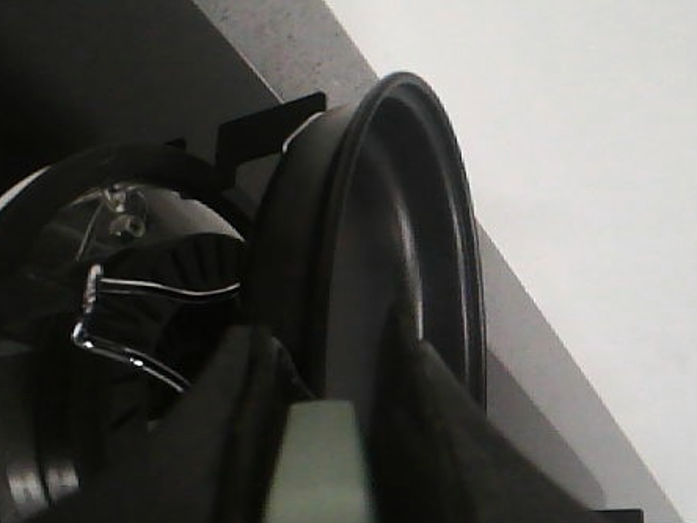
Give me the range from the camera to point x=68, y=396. Approximately 21.6 centimeters
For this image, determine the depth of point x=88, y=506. Approximately 6.9 centimeters
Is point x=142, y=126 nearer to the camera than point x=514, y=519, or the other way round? Point x=514, y=519
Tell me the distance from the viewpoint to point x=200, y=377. Approximately 10.1 centimeters
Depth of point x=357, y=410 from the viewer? Approximately 23.0 centimeters
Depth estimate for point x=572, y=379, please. Approximately 75.4 centimeters
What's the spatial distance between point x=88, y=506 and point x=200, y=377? Approximately 3.3 centimeters
